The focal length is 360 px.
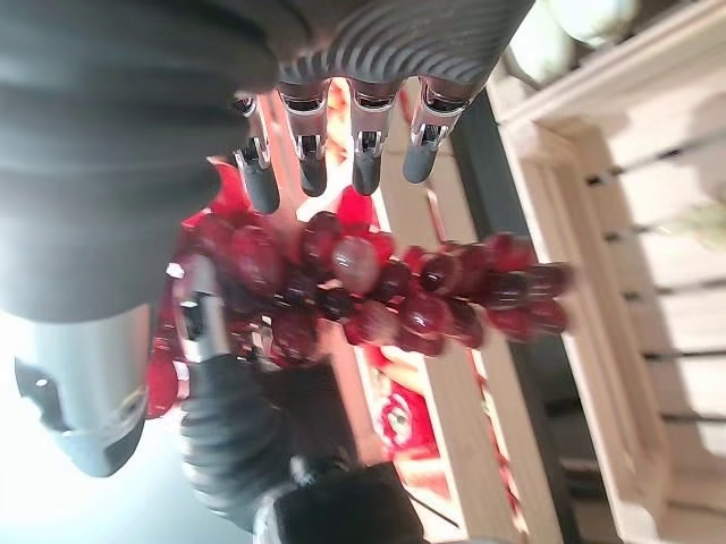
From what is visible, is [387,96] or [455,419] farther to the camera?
[455,419]

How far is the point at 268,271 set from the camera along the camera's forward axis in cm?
16.6

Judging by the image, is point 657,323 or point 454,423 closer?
point 454,423

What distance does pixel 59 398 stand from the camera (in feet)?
0.200

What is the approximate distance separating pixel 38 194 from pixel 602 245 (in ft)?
1.858

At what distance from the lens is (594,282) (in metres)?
0.463

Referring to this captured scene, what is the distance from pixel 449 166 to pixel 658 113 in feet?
0.794

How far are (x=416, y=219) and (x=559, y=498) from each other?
35.8cm

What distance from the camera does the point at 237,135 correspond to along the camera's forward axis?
0.061m

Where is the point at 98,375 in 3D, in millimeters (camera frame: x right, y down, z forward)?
(-43, 15, 62)

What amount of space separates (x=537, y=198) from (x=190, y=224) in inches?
14.82

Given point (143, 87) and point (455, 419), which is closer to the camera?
point (143, 87)

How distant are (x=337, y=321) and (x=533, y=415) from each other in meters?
0.351

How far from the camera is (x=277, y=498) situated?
4.35 inches

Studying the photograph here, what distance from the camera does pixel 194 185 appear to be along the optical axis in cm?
5.7

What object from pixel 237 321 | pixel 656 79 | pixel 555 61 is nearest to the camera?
pixel 237 321

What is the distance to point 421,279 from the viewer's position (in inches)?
6.90

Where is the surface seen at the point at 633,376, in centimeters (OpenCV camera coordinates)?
(36.0, 11.3, 45.5)

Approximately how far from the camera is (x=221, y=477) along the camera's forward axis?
0.143 metres

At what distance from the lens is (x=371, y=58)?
0.241ft

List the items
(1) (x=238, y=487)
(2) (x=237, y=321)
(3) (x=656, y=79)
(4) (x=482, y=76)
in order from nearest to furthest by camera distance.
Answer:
1. (4) (x=482, y=76)
2. (1) (x=238, y=487)
3. (2) (x=237, y=321)
4. (3) (x=656, y=79)

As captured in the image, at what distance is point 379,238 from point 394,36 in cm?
11.4

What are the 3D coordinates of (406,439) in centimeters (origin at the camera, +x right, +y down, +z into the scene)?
(7.8, 19.8, 46.9)
